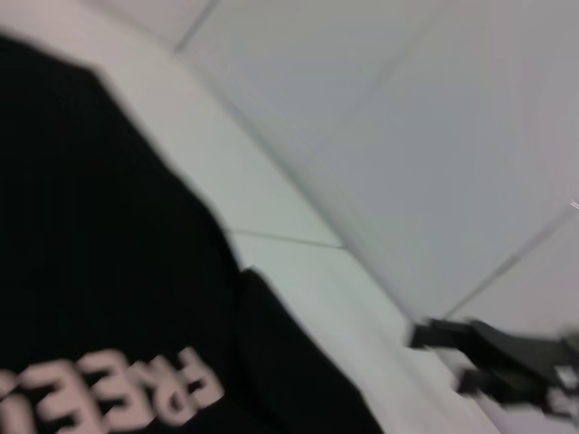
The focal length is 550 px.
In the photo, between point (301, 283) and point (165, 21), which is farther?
point (165, 21)

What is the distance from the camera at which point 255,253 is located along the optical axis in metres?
0.622

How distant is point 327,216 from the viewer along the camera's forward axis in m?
0.918

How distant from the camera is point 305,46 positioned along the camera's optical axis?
0.929 m

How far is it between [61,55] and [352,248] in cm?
50.6

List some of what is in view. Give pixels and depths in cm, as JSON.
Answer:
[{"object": "shirt", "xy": [91, 227], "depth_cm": 42.8}]

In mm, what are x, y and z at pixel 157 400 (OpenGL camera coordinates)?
(-76, -110, -336)

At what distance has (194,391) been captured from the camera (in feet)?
1.198

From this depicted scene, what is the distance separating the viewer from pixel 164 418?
328mm

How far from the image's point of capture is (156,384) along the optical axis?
346 mm

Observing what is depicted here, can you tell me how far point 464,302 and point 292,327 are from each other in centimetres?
38.6

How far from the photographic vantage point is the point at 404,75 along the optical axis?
0.854 meters

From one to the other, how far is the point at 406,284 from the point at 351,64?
362 millimetres

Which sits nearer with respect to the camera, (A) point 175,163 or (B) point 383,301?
(A) point 175,163

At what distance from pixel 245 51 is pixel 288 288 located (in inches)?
20.95

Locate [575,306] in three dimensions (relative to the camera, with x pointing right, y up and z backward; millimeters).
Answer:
(392, -116, -746)

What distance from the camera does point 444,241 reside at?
0.828 m
